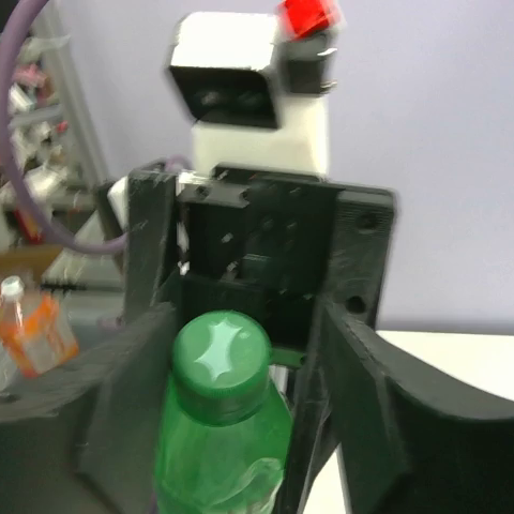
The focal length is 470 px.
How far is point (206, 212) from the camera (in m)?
0.21
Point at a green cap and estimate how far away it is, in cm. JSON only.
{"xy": [221, 353], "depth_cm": 13.9}
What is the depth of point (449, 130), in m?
0.63
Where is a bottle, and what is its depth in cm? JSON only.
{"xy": [34, 329], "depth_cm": 75.8}
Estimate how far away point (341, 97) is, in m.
0.62
